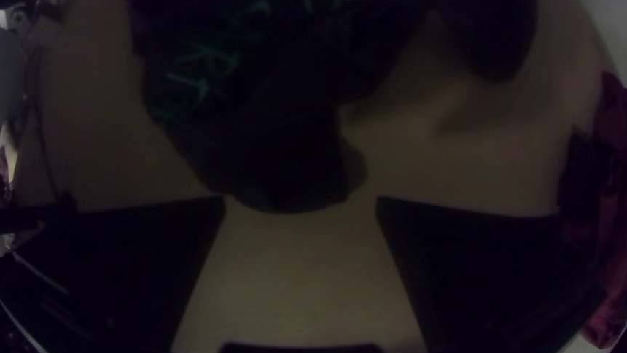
Prompt: Any idea how far the surface at x=255, y=337 is from the surface at x=364, y=207, in centimeters? Format: JSON
Response: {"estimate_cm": 15.3}

Prompt: What's the camera's distance to the surface at x=380, y=92, in centimeters? Format: JSON
Response: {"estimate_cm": 16.7}

Prompt: Quick check: how far is the surface at x=330, y=337 from the surface at x=259, y=226, in centimeters? Format: JSON
Response: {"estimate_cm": 11.6}

Prompt: Taking depth into account, what's the distance between the surface at x=332, y=289 and the surface at x=380, y=92, in centimeters? Format: JSON
Response: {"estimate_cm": 15.1}

